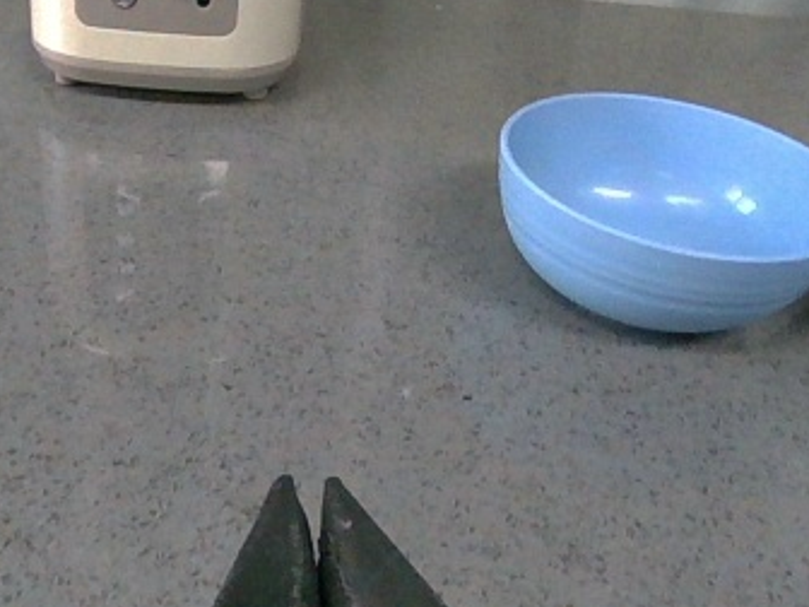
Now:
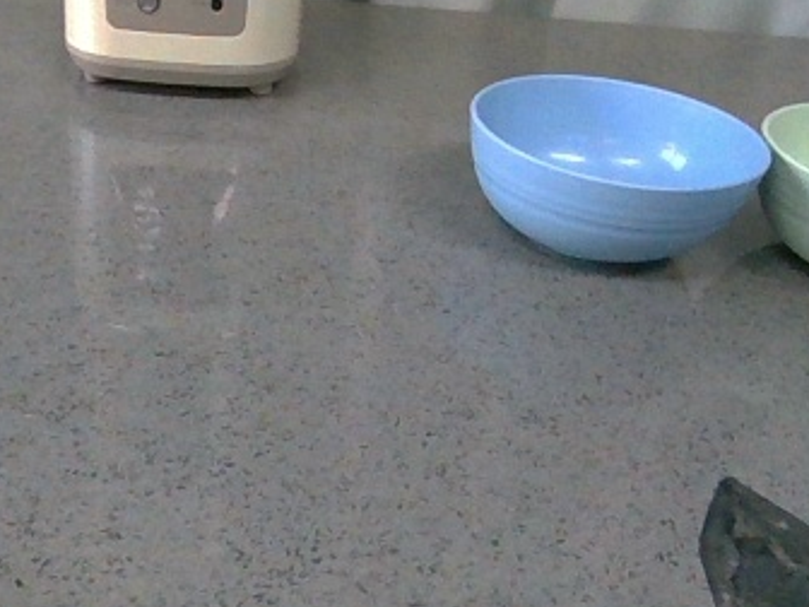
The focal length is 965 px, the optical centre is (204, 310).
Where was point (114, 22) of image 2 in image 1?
[85, 19]
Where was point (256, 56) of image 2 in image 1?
[249, 58]
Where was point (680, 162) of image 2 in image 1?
[748, 206]
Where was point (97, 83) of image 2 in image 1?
[68, 85]
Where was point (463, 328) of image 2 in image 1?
[488, 423]
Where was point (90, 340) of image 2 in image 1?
[35, 441]
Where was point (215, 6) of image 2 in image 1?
[201, 0]
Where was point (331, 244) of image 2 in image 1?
[331, 302]
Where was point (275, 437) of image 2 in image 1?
hidden
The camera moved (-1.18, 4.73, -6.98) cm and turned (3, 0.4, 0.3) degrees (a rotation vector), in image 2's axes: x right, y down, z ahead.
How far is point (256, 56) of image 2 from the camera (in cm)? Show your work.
Same point in image 1: (249, 58)
Lens distortion: small
Without the rotation = (249, 58) rotated by (-3, -0.4, -0.3) degrees = (241, 111)
Parallax in y = 111 - 56 = 55 px
Pixels from centre = 111 - 310 = -199 px
Depth = (focal length * move down - pixels from centre * move ahead) / parallax = (965 * 4.73 - (-199) * (-6.98)) / 55 = (4564.45 - 1389.02) / 55 = 3175.43 / 55 = 57.7 cm
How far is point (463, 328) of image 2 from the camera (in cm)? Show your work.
Same point in image 1: (488, 423)
Lens distortion: small
Without the rotation = (488, 423) rotated by (-3, -0.4, -0.3) degrees = (484, 473)
Parallax in y = 473 - 328 = 145 px
Pixels from centre = 473 - 310 = 163 px
Depth = (focal length * move down - pixels from centre * move ahead) / parallax = (965 * 4.73 - 163 * (-6.98)) / 145 = (4564.45 - (-1137.74)) / 145 = 5702.19 / 145 = 39.3 cm
